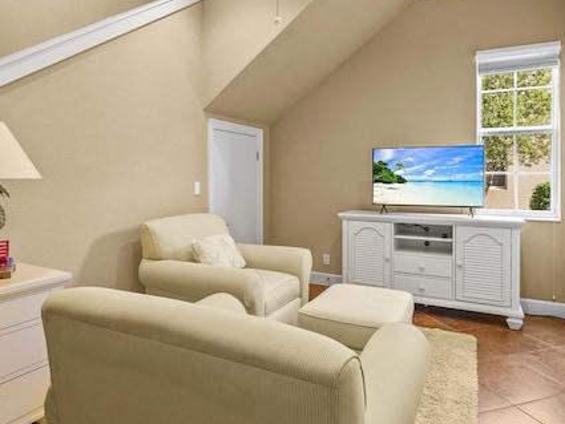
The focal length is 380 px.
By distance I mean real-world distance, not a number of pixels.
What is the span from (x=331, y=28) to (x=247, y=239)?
2317 mm

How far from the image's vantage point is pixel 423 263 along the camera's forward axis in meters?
3.47

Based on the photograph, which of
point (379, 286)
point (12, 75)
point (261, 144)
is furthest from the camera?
point (261, 144)

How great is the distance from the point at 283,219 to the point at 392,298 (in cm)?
240

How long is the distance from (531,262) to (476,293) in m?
0.73

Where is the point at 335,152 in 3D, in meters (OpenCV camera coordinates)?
(0.60, -0.69, 4.30)

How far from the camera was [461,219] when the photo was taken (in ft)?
10.8

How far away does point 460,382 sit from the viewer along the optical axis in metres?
2.37

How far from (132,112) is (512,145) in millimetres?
3415

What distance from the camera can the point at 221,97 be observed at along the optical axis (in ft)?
11.5

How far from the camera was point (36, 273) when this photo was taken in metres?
1.91

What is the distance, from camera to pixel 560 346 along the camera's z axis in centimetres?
289

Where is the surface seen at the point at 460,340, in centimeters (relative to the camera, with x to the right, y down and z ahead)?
(132, 95, 293)

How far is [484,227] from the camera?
10.6ft

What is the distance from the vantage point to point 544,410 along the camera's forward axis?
2.14 metres

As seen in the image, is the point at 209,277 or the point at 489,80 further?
the point at 489,80

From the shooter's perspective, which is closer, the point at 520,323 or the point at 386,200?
the point at 520,323

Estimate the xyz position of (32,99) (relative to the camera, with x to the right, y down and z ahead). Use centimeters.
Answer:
(-145, -66, 216)

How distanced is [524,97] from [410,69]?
108 cm

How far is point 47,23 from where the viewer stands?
2.36 meters

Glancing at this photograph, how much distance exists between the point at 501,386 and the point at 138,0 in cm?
377

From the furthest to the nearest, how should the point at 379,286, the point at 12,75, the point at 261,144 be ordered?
the point at 261,144 > the point at 379,286 > the point at 12,75

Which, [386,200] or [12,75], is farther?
[386,200]
